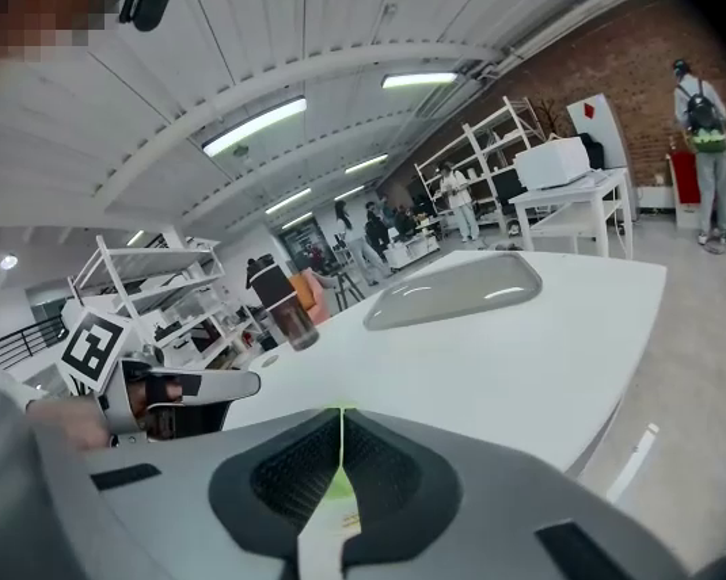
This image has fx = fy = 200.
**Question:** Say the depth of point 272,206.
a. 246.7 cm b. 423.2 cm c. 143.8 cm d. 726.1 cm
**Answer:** b

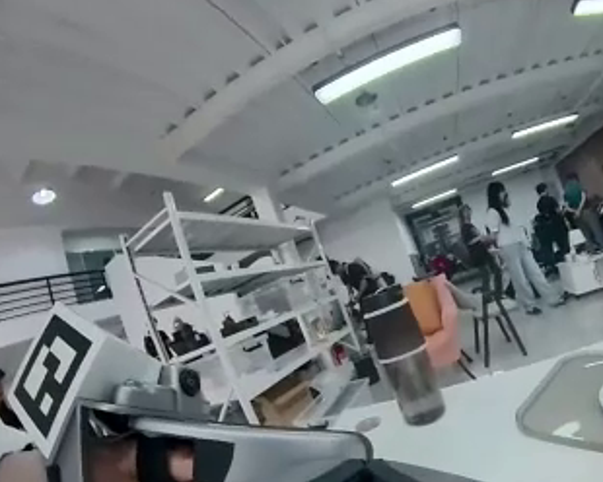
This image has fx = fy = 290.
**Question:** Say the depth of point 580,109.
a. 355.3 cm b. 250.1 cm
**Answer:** a

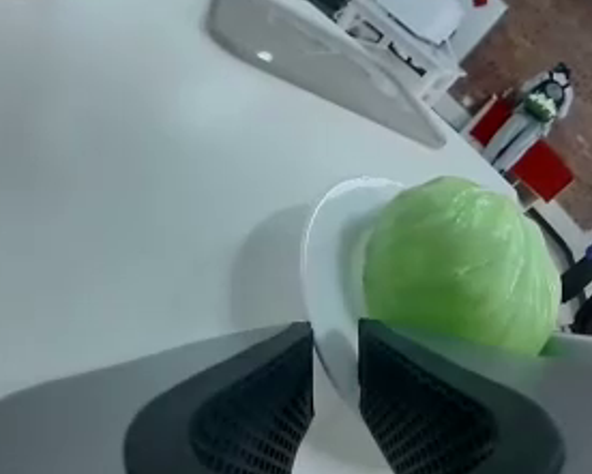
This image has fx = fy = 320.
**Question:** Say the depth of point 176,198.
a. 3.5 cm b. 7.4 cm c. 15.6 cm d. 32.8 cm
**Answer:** c

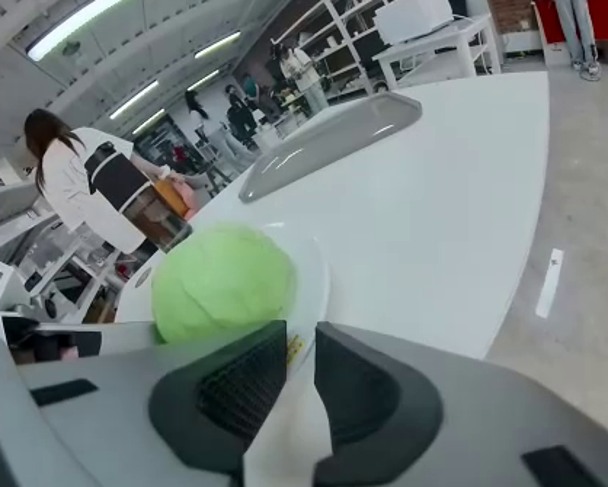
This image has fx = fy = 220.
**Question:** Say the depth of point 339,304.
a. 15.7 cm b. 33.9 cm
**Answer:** a

